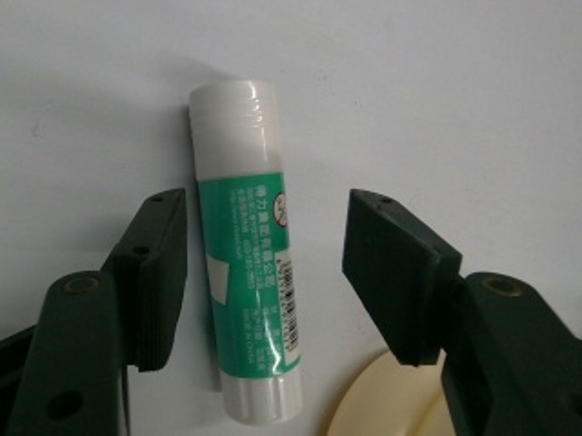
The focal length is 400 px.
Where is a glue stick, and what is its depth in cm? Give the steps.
Pixel: (233, 106)
Edges: (205, 257), (289, 248)
Size in the image = √((289 − 205)² + (257 − 248)²) = 84 px
Physical size ≈ 2.4 cm
Distance from the camera = focal length × physical size / size in the image = 400 × 2.4 / 84 = 11.4 cm
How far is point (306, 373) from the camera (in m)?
0.150
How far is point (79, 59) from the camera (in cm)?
10.5
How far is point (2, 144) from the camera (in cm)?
9.6
